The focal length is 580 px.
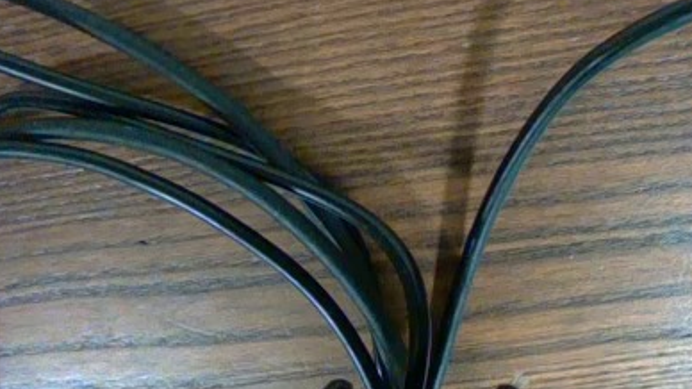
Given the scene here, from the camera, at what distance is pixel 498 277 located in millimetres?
109

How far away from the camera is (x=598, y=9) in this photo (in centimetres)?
9.9

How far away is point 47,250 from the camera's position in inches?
5.02

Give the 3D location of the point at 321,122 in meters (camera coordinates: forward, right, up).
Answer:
(0.112, -0.004, 0.014)

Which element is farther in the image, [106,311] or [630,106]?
[106,311]

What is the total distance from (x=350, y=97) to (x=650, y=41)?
5.6 cm

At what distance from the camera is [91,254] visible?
126 mm

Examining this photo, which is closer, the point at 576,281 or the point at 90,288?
the point at 576,281

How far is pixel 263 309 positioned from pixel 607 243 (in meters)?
0.069

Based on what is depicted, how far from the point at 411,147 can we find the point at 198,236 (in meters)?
0.046

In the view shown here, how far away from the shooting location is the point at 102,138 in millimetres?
115

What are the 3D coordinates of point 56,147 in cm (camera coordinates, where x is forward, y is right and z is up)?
(11.8, -5.3, 0.9)

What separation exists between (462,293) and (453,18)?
0.167 ft

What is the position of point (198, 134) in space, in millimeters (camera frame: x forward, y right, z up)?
(115, -27, 11)

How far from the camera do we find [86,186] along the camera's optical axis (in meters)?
0.124

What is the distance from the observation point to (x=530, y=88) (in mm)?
103

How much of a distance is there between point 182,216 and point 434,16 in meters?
0.062

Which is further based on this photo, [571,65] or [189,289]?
[189,289]

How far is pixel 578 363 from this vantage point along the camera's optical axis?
0.108 meters

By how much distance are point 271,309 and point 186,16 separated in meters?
0.058

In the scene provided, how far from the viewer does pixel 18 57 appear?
119 millimetres
